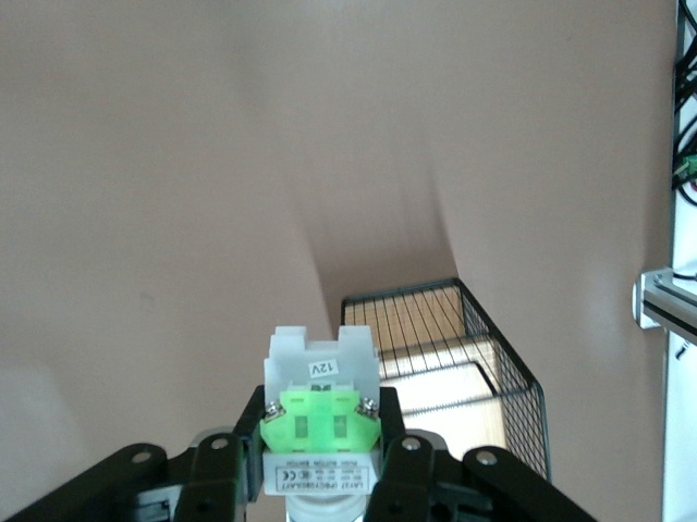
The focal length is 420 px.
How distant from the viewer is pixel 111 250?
53.9 cm

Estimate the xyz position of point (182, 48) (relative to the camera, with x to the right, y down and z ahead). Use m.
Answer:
(-0.190, -0.244, 0.470)

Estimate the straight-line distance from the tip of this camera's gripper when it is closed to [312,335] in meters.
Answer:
0.418

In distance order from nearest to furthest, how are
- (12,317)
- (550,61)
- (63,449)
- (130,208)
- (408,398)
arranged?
1. (408,398)
2. (550,61)
3. (130,208)
4. (12,317)
5. (63,449)

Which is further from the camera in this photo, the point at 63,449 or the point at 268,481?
the point at 63,449

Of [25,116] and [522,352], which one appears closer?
[25,116]

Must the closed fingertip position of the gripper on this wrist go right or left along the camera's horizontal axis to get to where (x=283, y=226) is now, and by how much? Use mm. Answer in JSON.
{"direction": "left", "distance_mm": 76}

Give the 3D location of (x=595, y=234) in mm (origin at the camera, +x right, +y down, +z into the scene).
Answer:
(314, -41, 542)

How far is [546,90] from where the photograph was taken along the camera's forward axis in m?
0.489

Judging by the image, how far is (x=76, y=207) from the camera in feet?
1.713

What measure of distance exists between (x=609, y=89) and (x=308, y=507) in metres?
0.553

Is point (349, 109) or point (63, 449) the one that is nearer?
point (349, 109)

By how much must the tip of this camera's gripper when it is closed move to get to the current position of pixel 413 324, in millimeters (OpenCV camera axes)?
(82, 7, 330)

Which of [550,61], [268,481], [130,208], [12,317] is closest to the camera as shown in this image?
[268,481]

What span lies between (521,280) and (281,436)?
1.626 ft

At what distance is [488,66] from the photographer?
0.480m

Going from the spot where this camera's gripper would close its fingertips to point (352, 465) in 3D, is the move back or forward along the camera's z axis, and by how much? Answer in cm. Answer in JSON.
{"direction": "back", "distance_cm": 3.3}

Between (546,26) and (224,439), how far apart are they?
537mm

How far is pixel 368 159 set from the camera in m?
0.509

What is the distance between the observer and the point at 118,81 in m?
0.479

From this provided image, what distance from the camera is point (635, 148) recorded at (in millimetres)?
510

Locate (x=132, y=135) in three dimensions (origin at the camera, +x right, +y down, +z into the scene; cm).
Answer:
(-26.1, -15.5, 49.7)

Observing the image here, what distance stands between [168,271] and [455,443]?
0.407 metres

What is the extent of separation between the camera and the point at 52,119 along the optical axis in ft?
1.610

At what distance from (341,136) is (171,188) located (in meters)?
0.218

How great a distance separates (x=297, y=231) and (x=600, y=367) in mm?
470

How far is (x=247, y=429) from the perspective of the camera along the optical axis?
0.420ft
